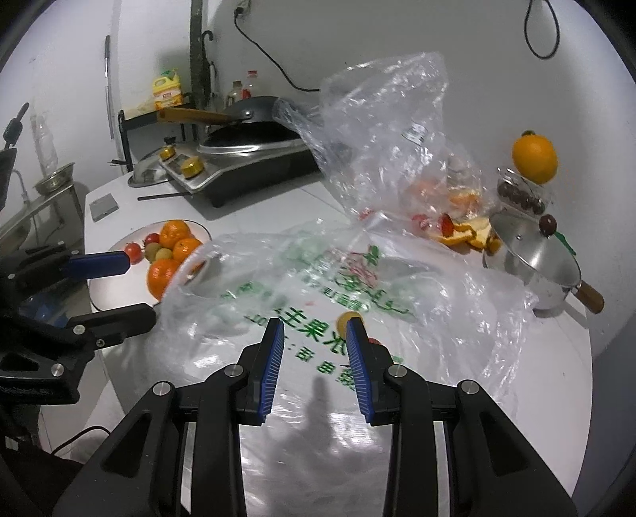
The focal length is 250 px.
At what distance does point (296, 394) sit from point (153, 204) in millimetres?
483

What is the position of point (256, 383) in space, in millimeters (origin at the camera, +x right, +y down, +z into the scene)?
(-19, 41, 73)

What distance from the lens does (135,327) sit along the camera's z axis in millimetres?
106

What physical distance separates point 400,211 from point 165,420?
13.16 inches

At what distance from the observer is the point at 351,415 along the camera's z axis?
0.156 meters

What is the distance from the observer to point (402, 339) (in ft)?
0.683

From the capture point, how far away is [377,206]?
0.328m

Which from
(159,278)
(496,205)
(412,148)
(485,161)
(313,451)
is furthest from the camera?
(485,161)

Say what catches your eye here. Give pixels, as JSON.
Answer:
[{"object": "steel pot", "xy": [533, 259]}]

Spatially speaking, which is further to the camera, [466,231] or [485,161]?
[485,161]

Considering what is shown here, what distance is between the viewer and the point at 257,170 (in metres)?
0.402

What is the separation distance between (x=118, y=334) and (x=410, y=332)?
22.7 cm

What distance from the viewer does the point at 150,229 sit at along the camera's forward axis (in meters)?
0.302

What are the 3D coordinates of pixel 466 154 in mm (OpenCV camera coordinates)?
(269, -186, 342)

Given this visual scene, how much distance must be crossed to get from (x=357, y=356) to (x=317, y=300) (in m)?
0.157

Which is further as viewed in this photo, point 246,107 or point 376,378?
point 246,107

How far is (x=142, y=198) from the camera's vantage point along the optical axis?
460 millimetres

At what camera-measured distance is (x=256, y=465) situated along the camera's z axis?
12.1cm
